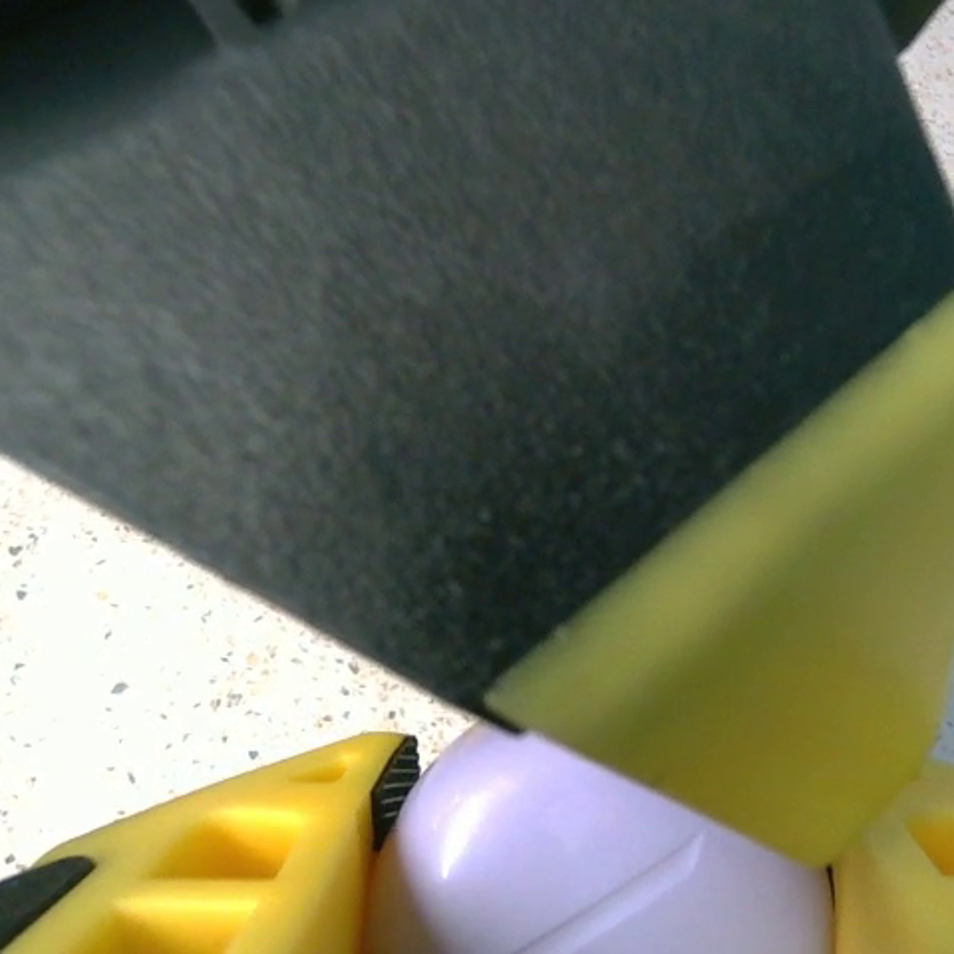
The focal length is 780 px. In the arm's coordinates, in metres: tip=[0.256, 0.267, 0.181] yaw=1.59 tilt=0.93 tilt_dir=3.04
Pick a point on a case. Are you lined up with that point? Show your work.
Case: pixel (591, 875)
Spot straight below the gripper: (604, 774)
Gap right in the image ≈ -0.004 m
Gap up in the image ≈ -0.011 m
Image right, in the arm's axes = (cos(yaw), sin(yaw)) = (cos(1.59), sin(1.59)) = (-0.019, 1.000)
Image up, in the arm's axes = (-sin(yaw), cos(yaw)) = (-1.000, -0.019)
Move = gap right × image right + gap up × image up = -0.004 × (-0.019, 1.000) + (-0.011) × (-1.000, -0.019) = (0.011, -0.004) m
Goal = tip + move = (0.256, 0.267) + (0.011, -0.004) = (0.267, 0.263) m
Length of the move = √(0.011² + (-0.004)²) = 0.012 m
Lined up (within 0.02 m)? 0.012 < 0.02, so yes
